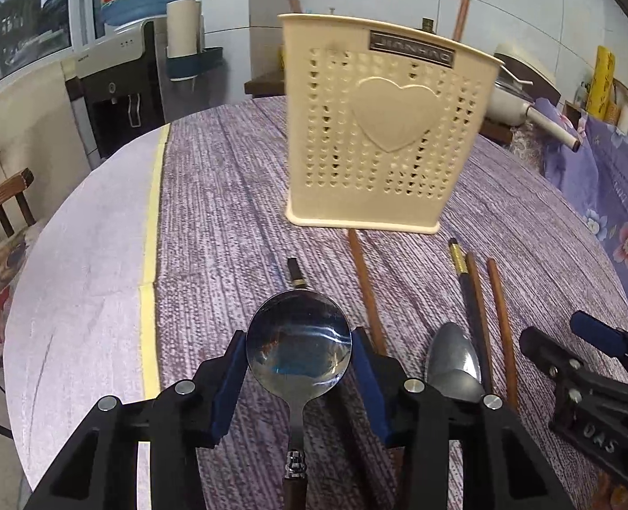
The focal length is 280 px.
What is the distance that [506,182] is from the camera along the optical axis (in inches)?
12.57

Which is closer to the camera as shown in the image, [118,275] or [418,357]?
[418,357]

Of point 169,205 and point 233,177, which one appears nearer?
point 169,205

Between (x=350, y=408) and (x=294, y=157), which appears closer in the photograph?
(x=350, y=408)

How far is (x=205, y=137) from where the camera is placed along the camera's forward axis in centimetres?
33.0

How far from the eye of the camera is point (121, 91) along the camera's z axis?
0.50 meters

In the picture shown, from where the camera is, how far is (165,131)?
35.7 cm

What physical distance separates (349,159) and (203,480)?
0.20 m

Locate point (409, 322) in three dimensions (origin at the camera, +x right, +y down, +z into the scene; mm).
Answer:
(59, 41, 159)

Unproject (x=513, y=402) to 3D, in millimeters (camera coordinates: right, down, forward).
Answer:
(126, 89, 118)

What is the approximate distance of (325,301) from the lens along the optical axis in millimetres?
114

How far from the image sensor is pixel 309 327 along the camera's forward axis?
0.11 m

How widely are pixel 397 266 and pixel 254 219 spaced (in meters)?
0.12

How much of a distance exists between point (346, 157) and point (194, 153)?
0.713ft

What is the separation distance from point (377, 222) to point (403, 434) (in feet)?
0.57

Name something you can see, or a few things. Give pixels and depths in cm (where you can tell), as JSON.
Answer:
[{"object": "water dispenser", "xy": [119, 76]}, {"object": "round steel spoon", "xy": [298, 346], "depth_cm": 10.5}, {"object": "cream perforated utensil holder", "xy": [383, 126], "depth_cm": 15.2}]

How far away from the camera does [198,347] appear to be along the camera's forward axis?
0.14 m

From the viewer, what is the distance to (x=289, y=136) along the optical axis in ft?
0.54
